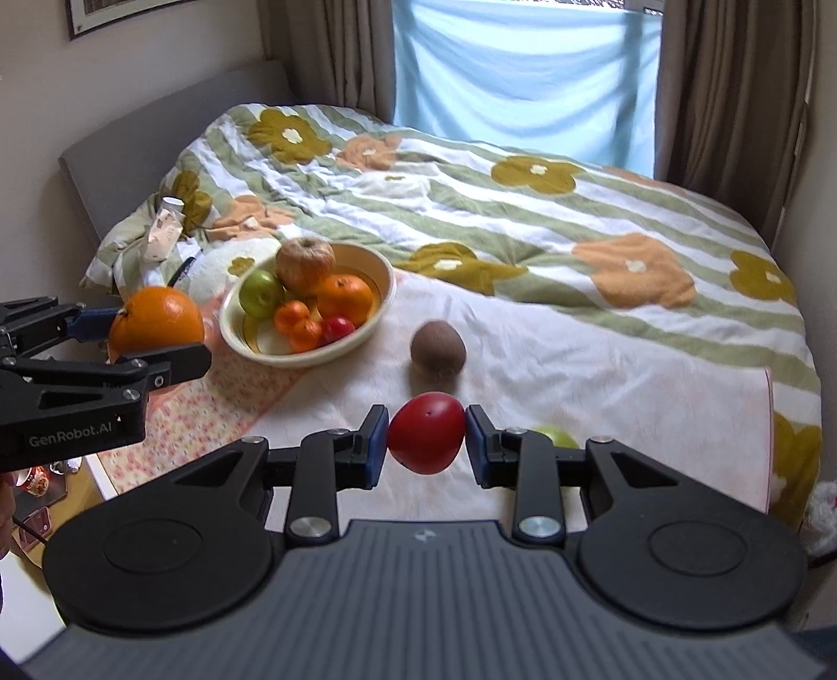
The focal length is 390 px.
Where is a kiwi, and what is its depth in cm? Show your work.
Position in the image: (437, 348)
Edge pixels: (419, 370), (457, 332)
Size in the image = sqrt((457 - 419)^2 + (370 - 332)^2) = 54 px
True size ≈ 4.9 cm
Depth = focal length * true size / size in the image = 390 * 4.9 / 54 = 35.4 cm
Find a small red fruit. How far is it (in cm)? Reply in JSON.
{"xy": [335, 327], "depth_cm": 35.9}
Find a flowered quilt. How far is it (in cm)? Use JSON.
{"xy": [626, 253], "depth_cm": 77.5}
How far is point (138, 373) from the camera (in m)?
0.123
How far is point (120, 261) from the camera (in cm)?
91.8
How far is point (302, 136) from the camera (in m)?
1.260
